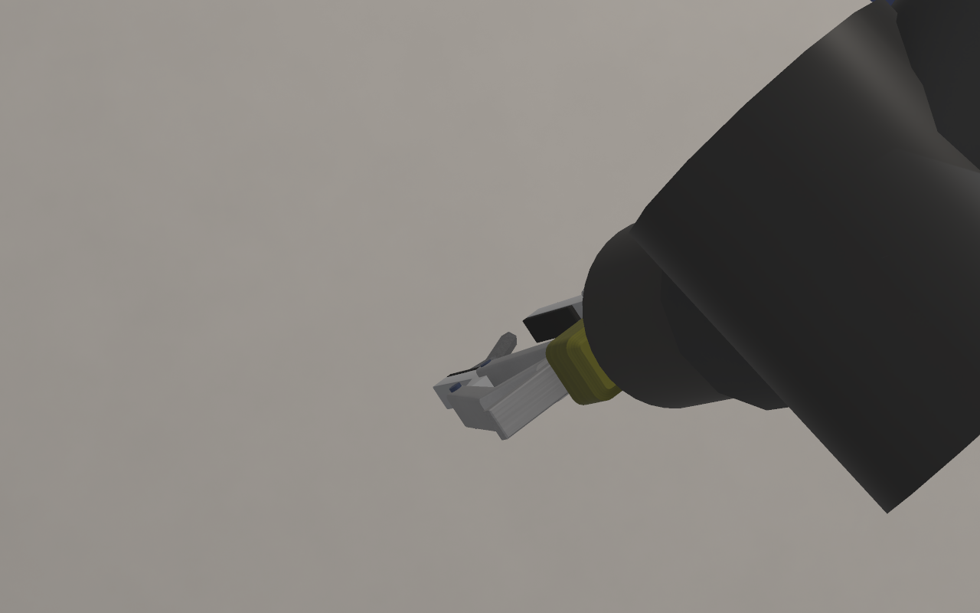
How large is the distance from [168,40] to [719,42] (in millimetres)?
389

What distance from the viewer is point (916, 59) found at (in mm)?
816

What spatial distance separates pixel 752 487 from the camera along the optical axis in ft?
6.60

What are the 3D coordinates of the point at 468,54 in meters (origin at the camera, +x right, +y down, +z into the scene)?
(-0.015, -0.178, 2.059)

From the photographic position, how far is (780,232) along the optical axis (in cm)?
80.3

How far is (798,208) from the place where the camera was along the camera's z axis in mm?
800

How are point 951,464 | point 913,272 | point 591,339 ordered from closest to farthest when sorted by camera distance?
point 913,272 < point 591,339 < point 951,464

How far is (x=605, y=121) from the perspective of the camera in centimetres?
205.1

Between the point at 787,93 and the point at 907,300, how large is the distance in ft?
0.21

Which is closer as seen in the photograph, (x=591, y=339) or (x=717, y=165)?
(x=717, y=165)

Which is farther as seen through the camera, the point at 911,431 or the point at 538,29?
the point at 538,29

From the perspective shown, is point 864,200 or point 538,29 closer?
point 864,200

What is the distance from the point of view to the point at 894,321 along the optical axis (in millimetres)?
796

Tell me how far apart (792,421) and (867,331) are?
1.23 meters

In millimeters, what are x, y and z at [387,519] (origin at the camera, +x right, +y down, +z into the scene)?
(-71, 146, 2008)

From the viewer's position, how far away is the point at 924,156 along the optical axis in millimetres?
802

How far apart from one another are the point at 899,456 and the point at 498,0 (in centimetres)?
128.7

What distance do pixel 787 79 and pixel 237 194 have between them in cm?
126.7

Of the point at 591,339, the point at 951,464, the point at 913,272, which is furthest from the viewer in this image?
the point at 951,464

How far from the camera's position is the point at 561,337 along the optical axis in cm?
97.8

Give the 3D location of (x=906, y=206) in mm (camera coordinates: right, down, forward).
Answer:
(114, -27, 797)

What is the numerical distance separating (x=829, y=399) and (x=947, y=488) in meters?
1.22

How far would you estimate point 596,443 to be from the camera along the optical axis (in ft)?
6.61
